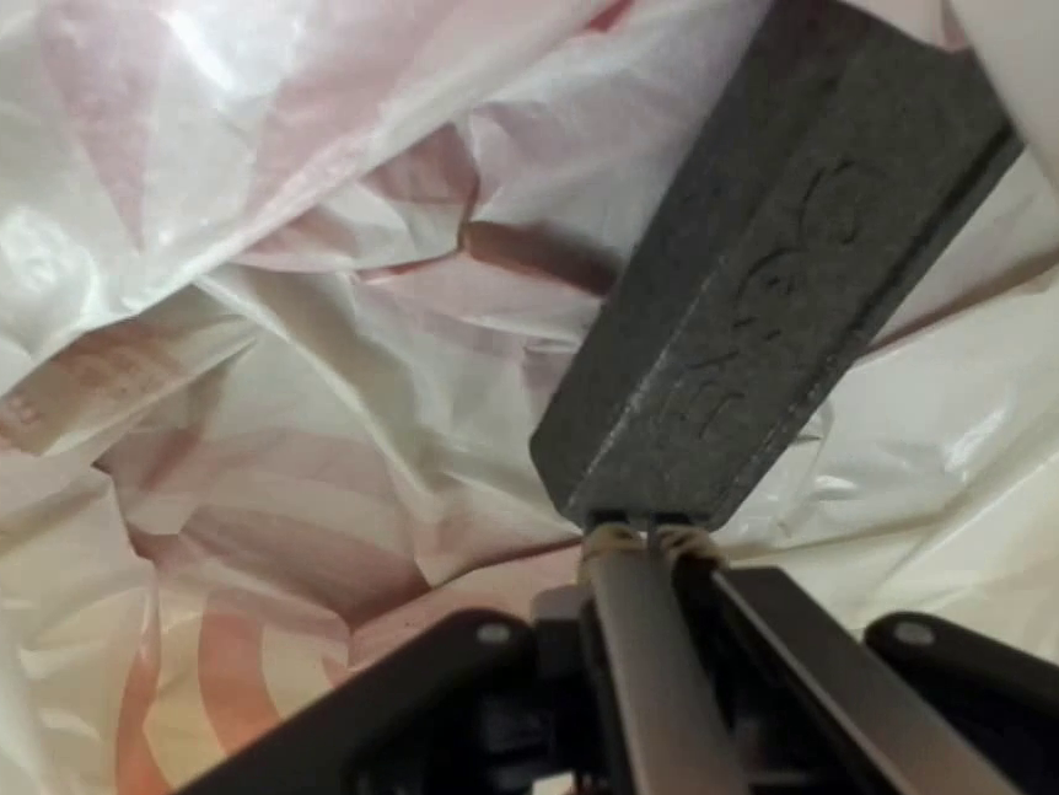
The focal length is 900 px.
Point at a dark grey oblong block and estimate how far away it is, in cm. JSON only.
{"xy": [858, 145], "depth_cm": 15.9}
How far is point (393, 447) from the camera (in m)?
0.26
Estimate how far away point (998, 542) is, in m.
0.27
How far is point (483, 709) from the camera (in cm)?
10.9
